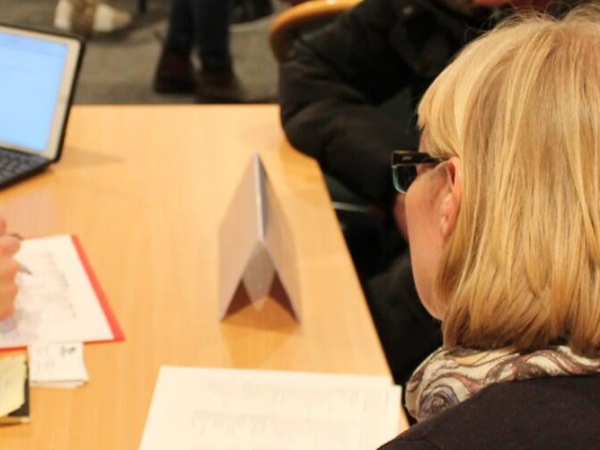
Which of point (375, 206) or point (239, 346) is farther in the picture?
point (375, 206)

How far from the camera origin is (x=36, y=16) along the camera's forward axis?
5.29 m

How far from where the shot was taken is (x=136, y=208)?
1.98m

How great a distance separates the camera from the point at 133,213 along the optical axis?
1.97 metres

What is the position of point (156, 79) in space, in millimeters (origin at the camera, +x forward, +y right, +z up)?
(4496, -481, 489)

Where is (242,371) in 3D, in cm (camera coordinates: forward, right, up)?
(156, -7, -17)

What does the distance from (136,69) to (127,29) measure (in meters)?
0.50

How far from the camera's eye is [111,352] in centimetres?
159

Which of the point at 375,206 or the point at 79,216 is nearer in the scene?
the point at 79,216

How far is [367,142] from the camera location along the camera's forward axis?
7.24 feet

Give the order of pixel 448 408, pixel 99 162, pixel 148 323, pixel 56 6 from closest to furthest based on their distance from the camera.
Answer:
pixel 448 408
pixel 148 323
pixel 99 162
pixel 56 6

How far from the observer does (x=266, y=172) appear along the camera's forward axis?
203 centimetres

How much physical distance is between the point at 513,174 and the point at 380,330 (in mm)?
1136

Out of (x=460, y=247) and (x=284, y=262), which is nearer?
(x=460, y=247)

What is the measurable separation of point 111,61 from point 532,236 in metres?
3.98

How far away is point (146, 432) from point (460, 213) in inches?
22.5

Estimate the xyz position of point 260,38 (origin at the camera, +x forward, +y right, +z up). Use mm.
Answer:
(5091, -151, 709)

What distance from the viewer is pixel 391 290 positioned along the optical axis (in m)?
2.06

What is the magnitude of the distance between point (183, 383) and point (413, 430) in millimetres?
628

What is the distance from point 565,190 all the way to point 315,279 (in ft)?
2.82

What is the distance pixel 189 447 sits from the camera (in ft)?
4.63

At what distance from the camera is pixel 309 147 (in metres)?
2.23

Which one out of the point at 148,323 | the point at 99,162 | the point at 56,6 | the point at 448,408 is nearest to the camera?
the point at 448,408
